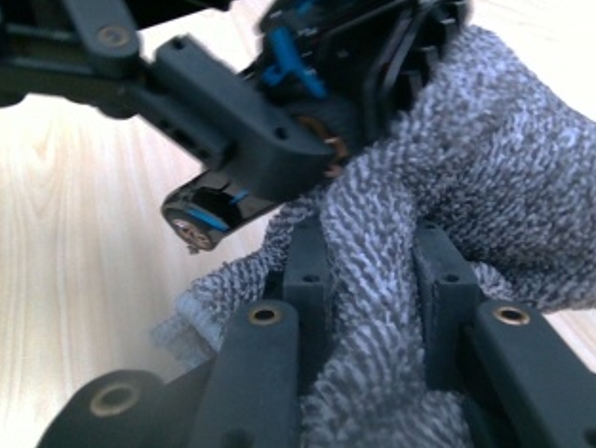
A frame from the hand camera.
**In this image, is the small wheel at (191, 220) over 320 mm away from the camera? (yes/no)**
no

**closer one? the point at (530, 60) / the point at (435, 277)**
point at (435, 277)

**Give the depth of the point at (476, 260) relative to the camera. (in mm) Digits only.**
103

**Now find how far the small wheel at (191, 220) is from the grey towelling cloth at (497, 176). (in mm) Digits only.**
103

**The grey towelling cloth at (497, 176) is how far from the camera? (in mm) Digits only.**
90

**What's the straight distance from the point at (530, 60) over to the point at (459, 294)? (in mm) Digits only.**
313

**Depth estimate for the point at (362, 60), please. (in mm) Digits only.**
92

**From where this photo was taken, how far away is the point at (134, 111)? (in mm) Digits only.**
88

